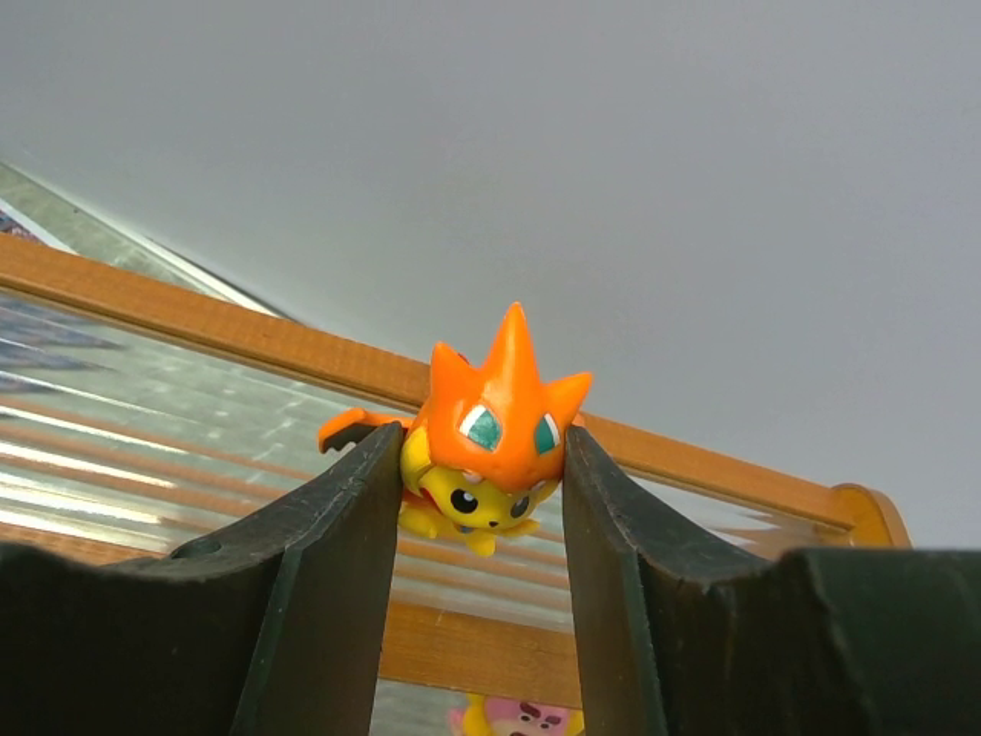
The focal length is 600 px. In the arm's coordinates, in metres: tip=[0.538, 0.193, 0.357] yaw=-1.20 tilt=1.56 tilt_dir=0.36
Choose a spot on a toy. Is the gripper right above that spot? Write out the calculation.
Toy: pixel (485, 440)
Where the gripper would land: (480, 439)
Error right in the image ≈ -0.004 m
Error up in the image ≈ -0.009 m
Image right, in the arm's axes = (cos(yaw), sin(yaw)) = (cos(-1.20), sin(-1.20)) = (0.362, -0.932)
Image up, in the arm's axes = (-sin(yaw), cos(yaw)) = (0.932, 0.362)
Move = error right × image right + error up × image up = -0.004 × (0.362, -0.932) + (-0.009) × (0.932, 0.362) = (-0.010, 0.000) m
Goal = tip + move = (0.538, 0.193) + (-0.010, 0.000) = (0.528, 0.193) m
Distance to move = √((-0.010)² + 0.000²) = 0.010 m
Lined up (within 0.02 m)? 0.010 < 0.02, so yes
